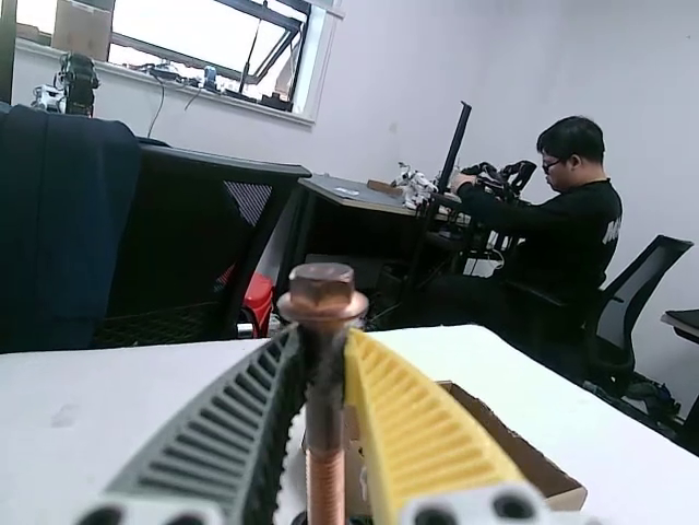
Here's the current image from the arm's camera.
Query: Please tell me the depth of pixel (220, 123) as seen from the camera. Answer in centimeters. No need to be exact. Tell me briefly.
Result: The distance between the lens and pixel (220, 123) is 203 cm.
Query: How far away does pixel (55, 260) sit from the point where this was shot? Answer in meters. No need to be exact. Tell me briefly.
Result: Relative to the camera, pixel (55, 260) sits at a depth of 0.41 m.
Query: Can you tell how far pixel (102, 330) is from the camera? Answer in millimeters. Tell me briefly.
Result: The camera is separated from pixel (102, 330) by 503 mm.
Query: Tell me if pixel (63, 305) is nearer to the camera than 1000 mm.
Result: Yes
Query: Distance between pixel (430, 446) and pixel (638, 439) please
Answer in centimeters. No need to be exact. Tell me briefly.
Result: Pixel (430, 446) and pixel (638, 439) are 57 cm apart.
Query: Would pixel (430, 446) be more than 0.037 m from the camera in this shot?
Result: Yes
